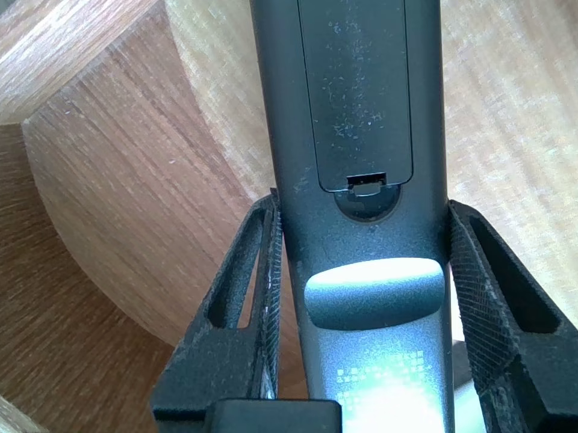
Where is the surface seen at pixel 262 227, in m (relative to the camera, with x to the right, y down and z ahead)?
(-0.007, 0.003, 0.110)

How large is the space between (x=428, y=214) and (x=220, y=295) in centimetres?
5.6

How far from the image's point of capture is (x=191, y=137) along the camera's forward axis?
0.843ft

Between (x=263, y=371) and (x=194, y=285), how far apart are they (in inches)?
8.91

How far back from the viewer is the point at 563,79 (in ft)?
0.475

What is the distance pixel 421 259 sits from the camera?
0.102 meters

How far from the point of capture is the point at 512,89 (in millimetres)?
147

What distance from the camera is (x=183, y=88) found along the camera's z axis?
249 millimetres

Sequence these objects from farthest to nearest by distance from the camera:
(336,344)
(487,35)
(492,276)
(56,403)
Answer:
(56,403) → (487,35) → (336,344) → (492,276)

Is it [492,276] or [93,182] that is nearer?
[492,276]

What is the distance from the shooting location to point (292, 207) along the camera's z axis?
0.104 m

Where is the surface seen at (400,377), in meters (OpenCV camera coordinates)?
(0.032, 0.047, 0.109)

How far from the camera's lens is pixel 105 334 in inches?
10.64

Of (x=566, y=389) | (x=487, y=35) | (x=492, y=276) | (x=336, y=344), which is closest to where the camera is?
(x=566, y=389)

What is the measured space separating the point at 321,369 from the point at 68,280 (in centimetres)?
22.1

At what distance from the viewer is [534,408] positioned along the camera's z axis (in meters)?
0.062

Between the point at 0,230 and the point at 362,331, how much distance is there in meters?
0.226

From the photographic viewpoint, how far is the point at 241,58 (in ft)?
0.490

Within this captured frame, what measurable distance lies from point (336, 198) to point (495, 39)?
4.00 inches

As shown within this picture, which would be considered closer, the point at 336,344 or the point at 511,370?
the point at 511,370

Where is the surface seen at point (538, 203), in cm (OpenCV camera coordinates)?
(10.9, -0.6, 16.0)

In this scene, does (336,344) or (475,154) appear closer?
(336,344)
